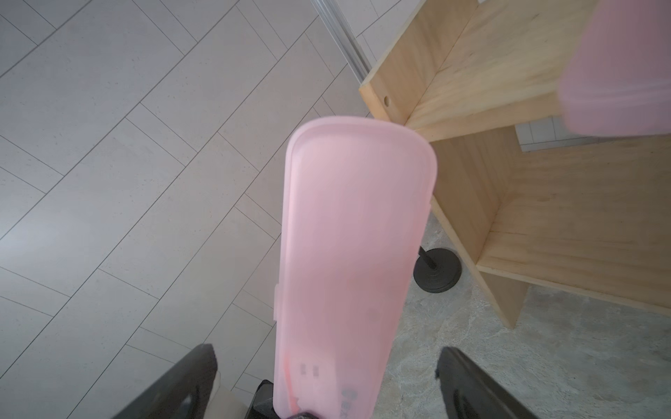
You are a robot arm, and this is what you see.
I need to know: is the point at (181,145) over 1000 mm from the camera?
no

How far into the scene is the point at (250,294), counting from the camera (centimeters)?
60 cm

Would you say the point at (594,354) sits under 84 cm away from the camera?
yes

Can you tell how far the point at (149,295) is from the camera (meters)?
0.49 m

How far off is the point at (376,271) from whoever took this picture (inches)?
5 in

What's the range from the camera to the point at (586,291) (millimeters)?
246 mm

